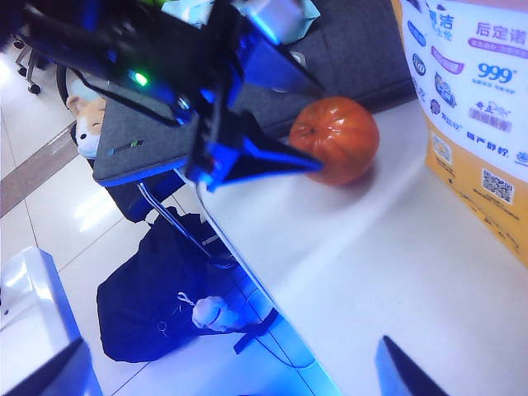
Query: In end-effector terms, how much left/right and up/down until the tool tip points at the bag near [479, 99] (cm)?
Result: Right by 10.4 centimeters and up by 2.9 centimeters.
Query: How far ahead of the fingertips is the bag near [479, 99], measured along the gripper's pointing direction (cm)?
Result: About 11.2 centimeters.
